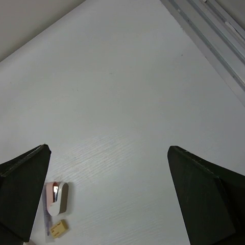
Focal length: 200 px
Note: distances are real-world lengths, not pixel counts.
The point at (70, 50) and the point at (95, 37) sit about 72mm from each other.
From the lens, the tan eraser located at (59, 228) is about 387mm away.
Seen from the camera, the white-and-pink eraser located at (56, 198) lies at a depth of 389mm.
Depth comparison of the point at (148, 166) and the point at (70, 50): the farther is the point at (70, 50).
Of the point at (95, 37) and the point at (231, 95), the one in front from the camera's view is the point at (231, 95).
